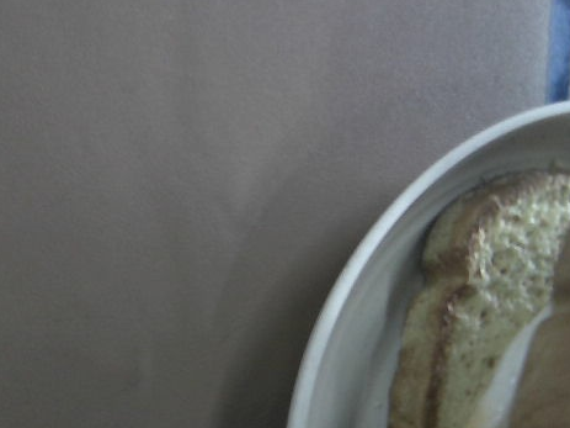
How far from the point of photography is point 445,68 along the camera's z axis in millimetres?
179

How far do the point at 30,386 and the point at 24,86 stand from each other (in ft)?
0.242

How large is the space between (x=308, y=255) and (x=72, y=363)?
0.069m

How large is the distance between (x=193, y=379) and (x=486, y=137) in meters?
0.106

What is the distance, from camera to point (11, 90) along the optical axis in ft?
0.442

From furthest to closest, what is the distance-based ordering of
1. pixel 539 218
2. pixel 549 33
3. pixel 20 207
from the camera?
1. pixel 549 33
2. pixel 539 218
3. pixel 20 207

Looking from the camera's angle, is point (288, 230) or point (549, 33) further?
point (549, 33)

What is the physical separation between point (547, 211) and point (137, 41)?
11.7 cm

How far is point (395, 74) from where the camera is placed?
173mm

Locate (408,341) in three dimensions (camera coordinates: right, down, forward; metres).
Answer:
(0.033, 0.034, 0.158)

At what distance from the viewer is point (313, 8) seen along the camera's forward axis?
6.40 inches

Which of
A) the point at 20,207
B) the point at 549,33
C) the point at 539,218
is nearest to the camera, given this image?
the point at 20,207

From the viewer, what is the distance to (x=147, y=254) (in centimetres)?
14.8

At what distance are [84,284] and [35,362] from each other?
0.87 inches

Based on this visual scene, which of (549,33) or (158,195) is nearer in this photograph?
(158,195)

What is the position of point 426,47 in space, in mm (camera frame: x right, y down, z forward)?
(43, -51, 176)

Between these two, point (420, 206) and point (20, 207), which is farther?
point (420, 206)

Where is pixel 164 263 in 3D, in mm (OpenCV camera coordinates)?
(-32, 13, 150)

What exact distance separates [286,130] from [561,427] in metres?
0.096

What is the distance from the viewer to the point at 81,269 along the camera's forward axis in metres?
0.142

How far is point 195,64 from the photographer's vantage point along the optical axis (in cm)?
15.1

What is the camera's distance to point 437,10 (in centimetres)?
17.7

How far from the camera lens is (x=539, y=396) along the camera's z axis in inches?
4.86
